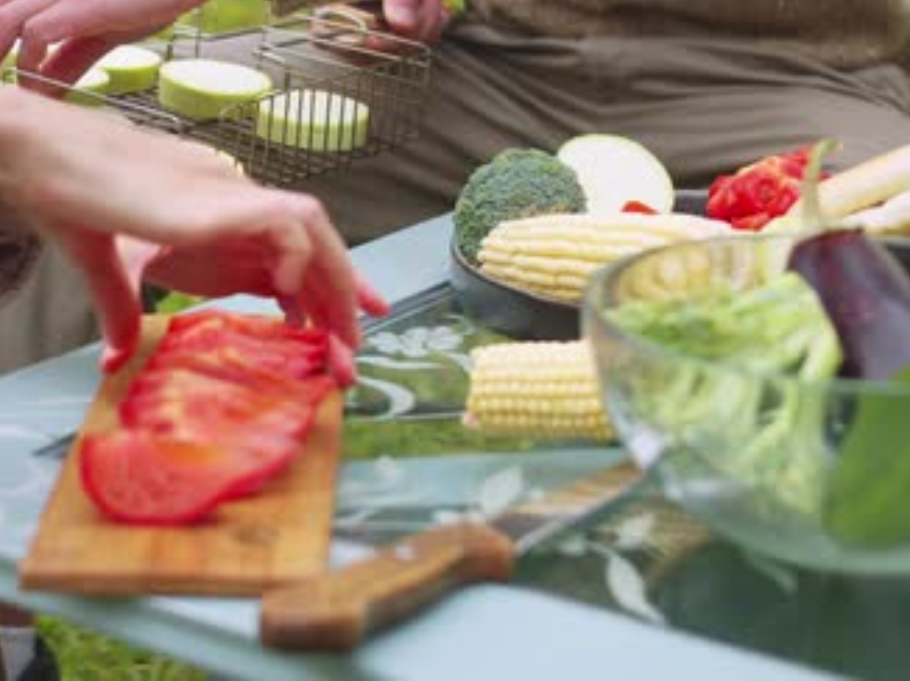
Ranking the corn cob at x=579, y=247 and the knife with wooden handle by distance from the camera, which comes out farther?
The corn cob
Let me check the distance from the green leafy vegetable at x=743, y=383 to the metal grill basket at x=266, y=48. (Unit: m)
Approx. 0.93 meters
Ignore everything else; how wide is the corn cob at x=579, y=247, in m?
Approx. 0.05 meters
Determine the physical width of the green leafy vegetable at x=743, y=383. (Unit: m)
Approx. 0.11 meters
